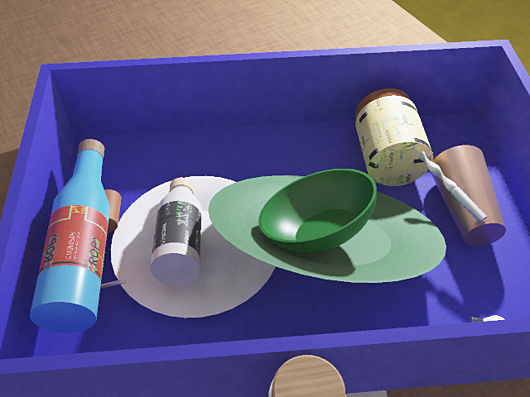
camera-to-jar located at 392,137 distance: 66.8 cm
direct distance the cup located at 476,188–the jar located at 392,137: 11.3 cm
the spot at pixel 60,285 distance from viewpoint: 51.6 cm
the spot at pixel 409,351 or the bowl located at 319,210 farther away: The bowl located at 319,210
the cup located at 476,188 camera range: 64.3 cm
distance camera to the spot at pixel 99,162: 65.3 cm
the spot at pixel 110,199 distance from viewpoint: 65.8 cm
